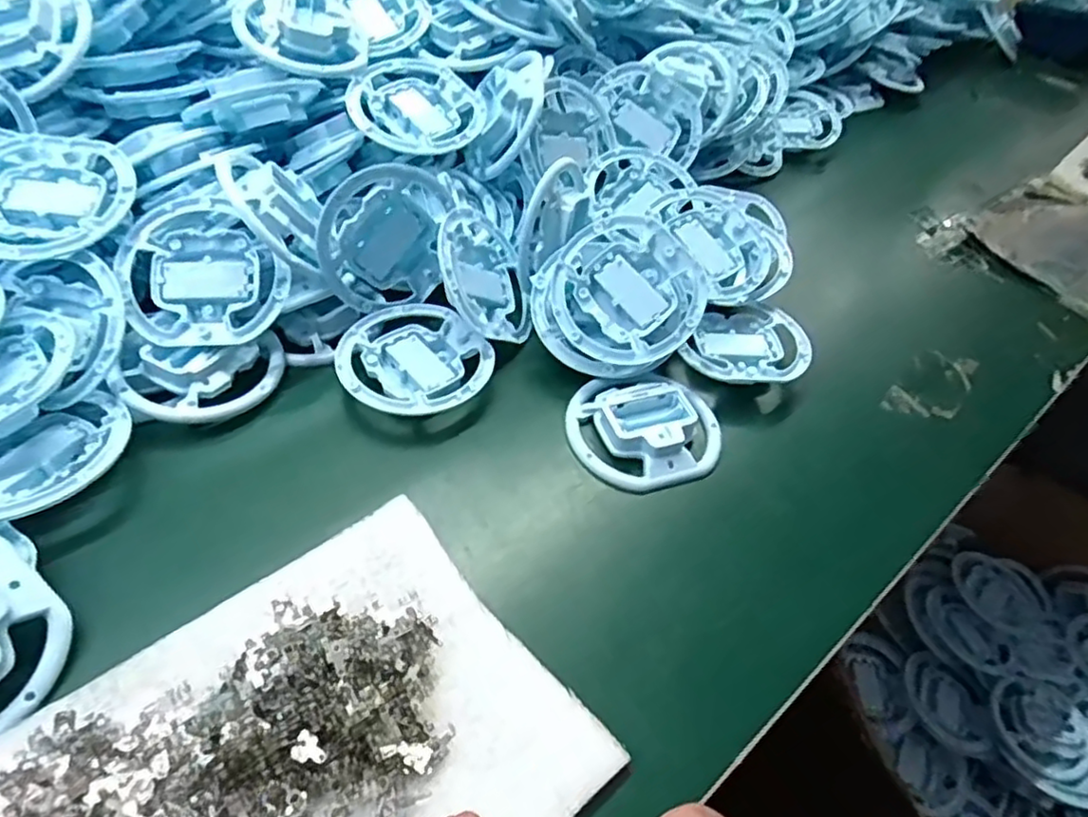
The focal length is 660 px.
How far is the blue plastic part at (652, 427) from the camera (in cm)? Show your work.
Edge pixels: (565, 435), (722, 435)
Real size ≈ 10.4 cm
Size in pixels = 722 − 565 = 157 px
Distance = focal length × real size ÷ size in pixels = 660 × 10.4 ÷ 157 = 43.7 cm
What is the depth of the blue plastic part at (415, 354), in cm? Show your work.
Edge pixels: (334, 360), (495, 360)
Real size ≈ 11.2 cm
Size in pixels = 495 − 334 = 161 px
Distance = focal length × real size ÷ size in pixels = 660 × 11.2 ÷ 161 = 45.9 cm
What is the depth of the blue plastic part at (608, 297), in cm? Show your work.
Edge pixels: (557, 359), (680, 241)
Real size ≈ 11.9 cm
Size in pixels = √((680 − 557)² + (359 − 241)²) = 170 px
Distance = focal length × real size ÷ size in pixels = 660 × 11.9 ÷ 170 = 46.2 cm
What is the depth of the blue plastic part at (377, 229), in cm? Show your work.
Edge pixels: (379, 163), (379, 309)
Real size ≈ 10.2 cm
Size in pixels = 309 − 163 = 146 px
Distance = focal length × real size ÷ size in pixels = 660 × 10.2 ÷ 146 = 46.1 cm
